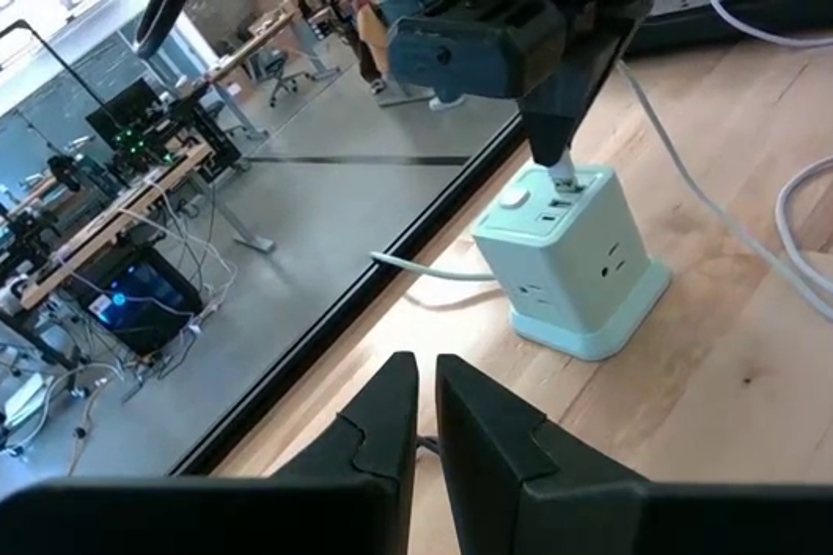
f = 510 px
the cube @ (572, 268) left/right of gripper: Right.
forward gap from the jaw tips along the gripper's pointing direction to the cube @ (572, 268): 6.2 inches.
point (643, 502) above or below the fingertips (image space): Below.
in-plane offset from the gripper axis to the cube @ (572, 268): Right 3.6 inches, down 1.0 inches.
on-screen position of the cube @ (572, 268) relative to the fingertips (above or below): Above.
